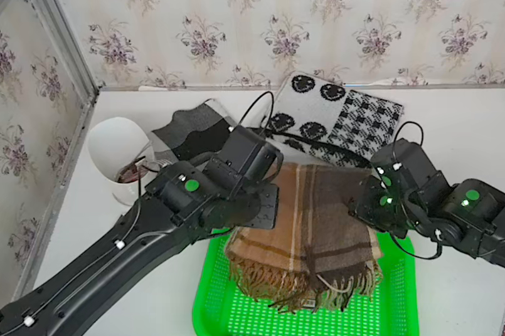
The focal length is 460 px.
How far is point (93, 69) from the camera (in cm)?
122.1
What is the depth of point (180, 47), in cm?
117.3
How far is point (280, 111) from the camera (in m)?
1.127
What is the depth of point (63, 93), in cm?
114.8
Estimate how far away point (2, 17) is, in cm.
85.1
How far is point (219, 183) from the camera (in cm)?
55.8
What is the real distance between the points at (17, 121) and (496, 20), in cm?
111.8
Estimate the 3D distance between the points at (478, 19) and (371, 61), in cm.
28.1
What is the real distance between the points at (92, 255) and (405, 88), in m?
0.992
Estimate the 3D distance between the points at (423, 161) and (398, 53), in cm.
68.3
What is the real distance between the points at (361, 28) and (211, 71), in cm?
41.0
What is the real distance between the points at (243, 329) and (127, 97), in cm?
70.6
